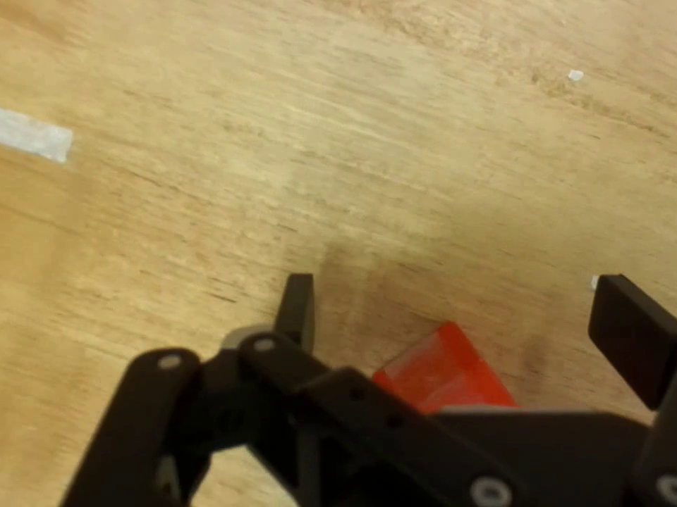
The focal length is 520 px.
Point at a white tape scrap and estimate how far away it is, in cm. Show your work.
Position in the image: (1, 125)
Edge pixels: (11, 146), (21, 113)
Span in the image = √((21 - 11)² + (146 - 113)²) = 34 px
Real span ≈ 1.3 cm
Distance = focal length · real span / span in the image = 520 · 1.3 / 34 = 19.9 cm
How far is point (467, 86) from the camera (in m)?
0.187
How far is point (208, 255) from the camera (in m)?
0.199
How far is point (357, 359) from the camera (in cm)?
20.3
